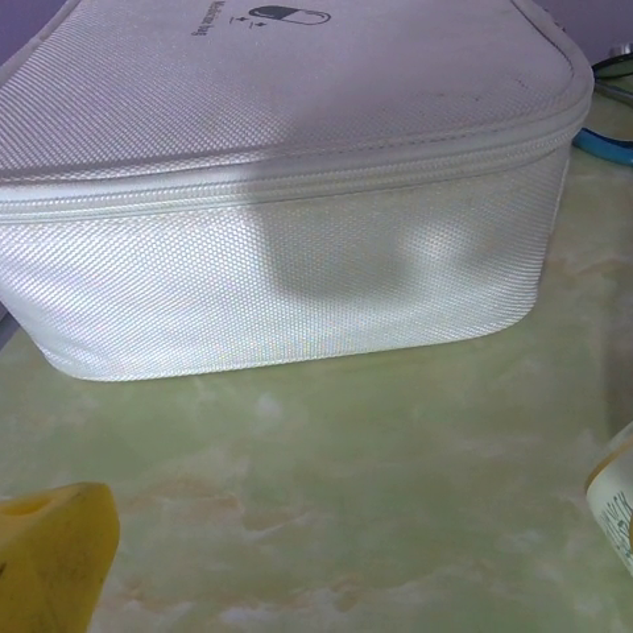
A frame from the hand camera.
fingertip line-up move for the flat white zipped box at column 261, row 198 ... left: 3.3 cm, up: 2.9 cm
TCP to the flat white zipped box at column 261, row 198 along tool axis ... 7.8 cm
